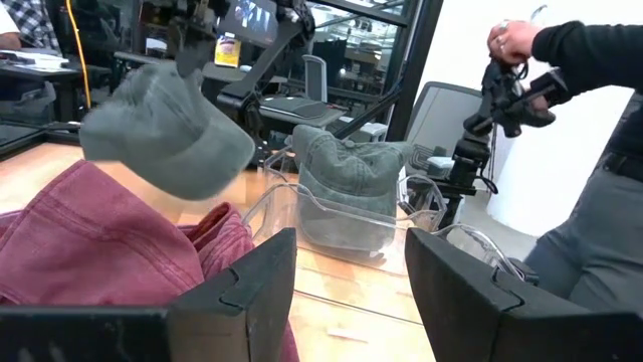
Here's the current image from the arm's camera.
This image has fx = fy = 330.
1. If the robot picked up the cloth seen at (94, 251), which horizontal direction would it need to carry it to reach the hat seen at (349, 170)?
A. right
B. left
A.
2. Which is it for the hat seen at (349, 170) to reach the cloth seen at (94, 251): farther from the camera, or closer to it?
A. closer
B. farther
A.
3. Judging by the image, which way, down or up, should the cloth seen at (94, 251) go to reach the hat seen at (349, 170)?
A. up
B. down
A.
